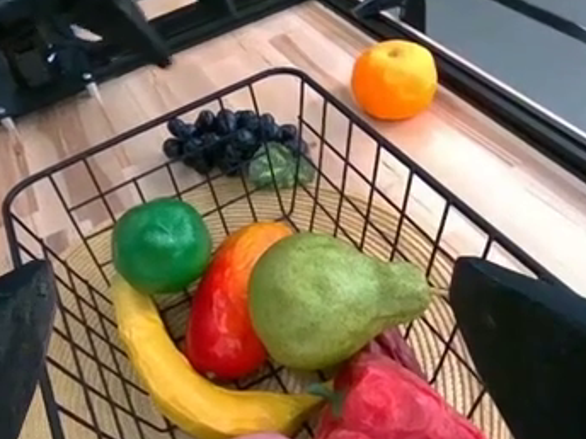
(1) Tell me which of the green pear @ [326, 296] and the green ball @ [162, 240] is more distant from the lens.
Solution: green ball
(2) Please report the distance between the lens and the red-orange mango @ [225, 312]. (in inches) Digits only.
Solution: 13.6
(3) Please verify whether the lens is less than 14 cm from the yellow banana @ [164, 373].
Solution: no
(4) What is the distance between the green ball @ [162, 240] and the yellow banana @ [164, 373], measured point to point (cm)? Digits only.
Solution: 8.2
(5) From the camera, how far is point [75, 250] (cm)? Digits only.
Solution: 46.4
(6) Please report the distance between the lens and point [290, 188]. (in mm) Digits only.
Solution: 484
